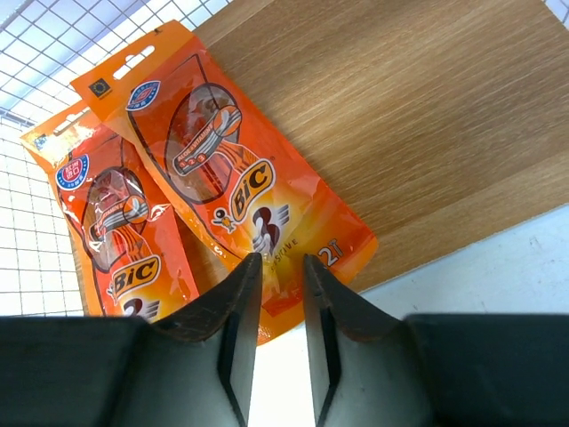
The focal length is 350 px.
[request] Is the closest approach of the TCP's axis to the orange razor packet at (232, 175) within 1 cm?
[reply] no
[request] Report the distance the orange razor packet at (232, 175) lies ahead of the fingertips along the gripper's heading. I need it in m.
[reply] 0.039
